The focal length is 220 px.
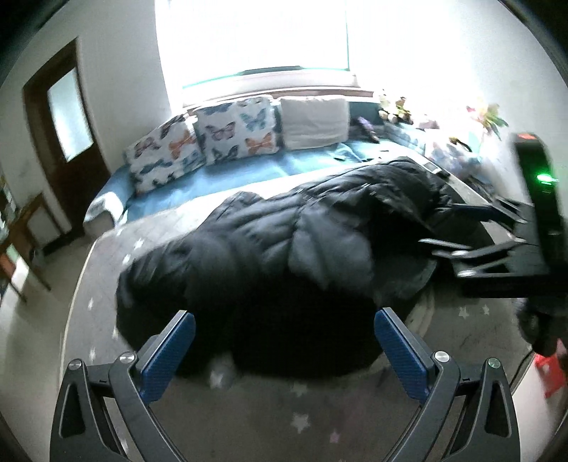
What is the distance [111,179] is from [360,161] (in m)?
1.81

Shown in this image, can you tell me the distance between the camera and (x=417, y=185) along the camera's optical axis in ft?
0.93

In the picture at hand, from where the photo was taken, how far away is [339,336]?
0.604 ft

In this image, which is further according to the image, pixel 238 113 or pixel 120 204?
pixel 238 113

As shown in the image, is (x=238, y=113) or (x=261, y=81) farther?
(x=261, y=81)

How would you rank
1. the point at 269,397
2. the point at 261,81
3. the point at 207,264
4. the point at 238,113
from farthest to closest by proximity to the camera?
the point at 261,81 > the point at 238,113 > the point at 269,397 > the point at 207,264

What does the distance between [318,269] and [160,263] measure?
14.7 cm

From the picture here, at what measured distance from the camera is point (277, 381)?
235 millimetres

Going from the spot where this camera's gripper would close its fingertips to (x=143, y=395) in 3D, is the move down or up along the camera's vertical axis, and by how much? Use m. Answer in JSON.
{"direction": "down", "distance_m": 0.021}

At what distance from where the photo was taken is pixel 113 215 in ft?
3.44

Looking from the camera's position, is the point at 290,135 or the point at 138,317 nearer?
the point at 138,317

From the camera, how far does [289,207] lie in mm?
241

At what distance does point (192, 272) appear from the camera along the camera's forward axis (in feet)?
0.58

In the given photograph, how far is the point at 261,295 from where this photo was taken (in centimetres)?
18.3

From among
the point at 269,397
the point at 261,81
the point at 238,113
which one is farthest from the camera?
the point at 261,81

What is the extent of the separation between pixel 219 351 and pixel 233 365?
0.094 feet

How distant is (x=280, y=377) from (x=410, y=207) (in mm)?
286

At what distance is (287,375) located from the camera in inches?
9.43

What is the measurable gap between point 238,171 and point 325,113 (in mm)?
844

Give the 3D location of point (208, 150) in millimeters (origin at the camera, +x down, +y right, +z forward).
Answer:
(-735, -586, 1506)

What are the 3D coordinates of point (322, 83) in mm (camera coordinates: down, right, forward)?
(-1811, 428, 1926)

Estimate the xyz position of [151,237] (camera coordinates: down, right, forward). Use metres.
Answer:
(-0.017, -0.310, 0.438)

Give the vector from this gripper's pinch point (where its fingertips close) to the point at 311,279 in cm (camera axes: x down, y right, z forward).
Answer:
(-0.8, 2.1, 3.3)

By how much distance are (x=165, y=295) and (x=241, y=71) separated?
8.277 ft

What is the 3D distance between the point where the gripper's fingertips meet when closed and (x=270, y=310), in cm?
6.3

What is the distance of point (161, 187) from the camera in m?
1.41

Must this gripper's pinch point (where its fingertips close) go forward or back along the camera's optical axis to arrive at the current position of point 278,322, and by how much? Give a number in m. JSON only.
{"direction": "forward", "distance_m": 0.060}
